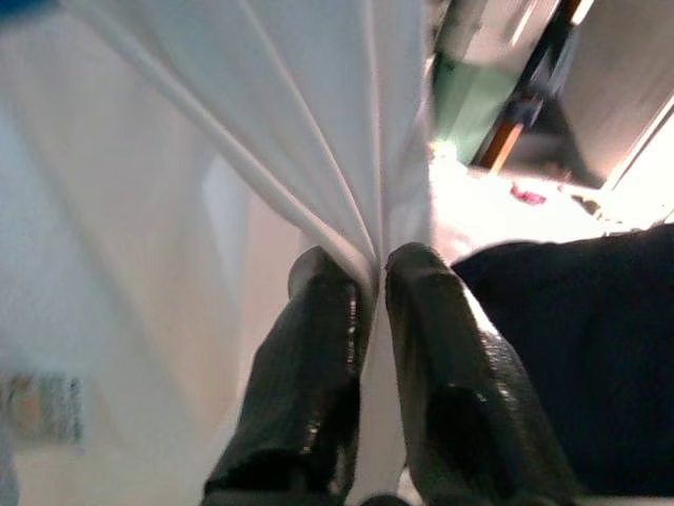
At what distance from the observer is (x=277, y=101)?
0.100m

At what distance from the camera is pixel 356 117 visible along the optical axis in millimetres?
103

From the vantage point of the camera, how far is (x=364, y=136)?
0.103m

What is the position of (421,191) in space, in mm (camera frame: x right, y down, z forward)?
(22, -14, 111)

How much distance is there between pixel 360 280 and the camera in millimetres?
85

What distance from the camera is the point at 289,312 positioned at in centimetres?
7.2

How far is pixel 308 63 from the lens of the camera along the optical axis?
0.329ft

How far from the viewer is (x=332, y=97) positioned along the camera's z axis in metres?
0.102

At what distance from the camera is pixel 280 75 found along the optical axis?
9.9cm

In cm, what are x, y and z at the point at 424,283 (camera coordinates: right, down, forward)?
(1.5, 0.6, 7.4)

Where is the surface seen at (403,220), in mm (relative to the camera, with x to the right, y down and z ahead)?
(17, -7, 106)

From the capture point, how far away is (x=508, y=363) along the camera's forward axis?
6.4cm

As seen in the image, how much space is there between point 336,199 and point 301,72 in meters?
0.031
